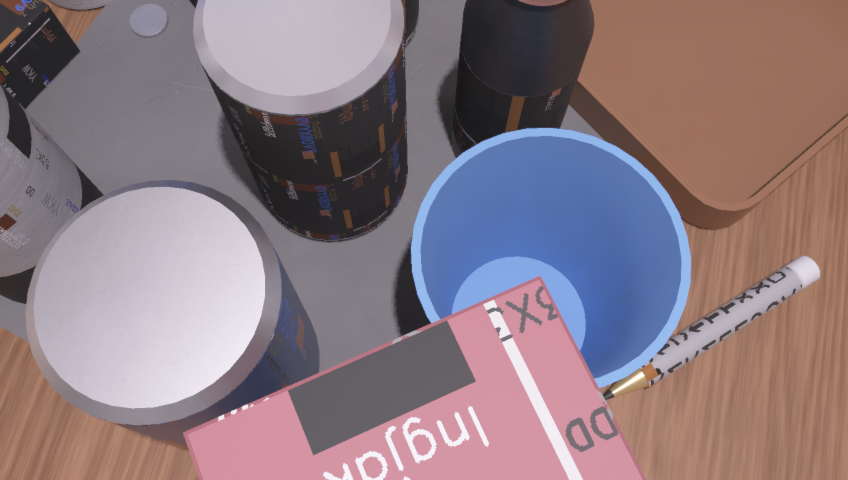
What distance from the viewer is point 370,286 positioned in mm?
353

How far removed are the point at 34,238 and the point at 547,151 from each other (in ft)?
0.61

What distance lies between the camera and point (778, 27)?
0.40 metres

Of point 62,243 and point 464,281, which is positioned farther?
point 464,281

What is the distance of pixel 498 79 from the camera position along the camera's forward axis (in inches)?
11.25

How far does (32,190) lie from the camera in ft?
0.93

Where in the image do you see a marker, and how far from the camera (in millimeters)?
(720, 324), 339 millimeters

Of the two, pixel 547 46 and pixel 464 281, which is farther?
pixel 464 281

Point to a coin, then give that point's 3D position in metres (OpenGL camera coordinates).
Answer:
(148, 20), at (-0.131, 0.105, -0.394)

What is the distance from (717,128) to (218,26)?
0.762ft

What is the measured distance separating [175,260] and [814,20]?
0.32 metres

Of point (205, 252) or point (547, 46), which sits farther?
point (547, 46)

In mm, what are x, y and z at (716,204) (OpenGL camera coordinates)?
(121, 15, -344)

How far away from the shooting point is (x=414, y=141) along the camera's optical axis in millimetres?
376

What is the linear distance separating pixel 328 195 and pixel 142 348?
99mm

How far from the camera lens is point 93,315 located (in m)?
0.23

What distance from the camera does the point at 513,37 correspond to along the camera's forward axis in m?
0.27

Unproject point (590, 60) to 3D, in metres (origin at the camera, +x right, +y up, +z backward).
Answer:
(0.078, 0.084, -0.388)

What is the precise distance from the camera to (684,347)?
0.34 m
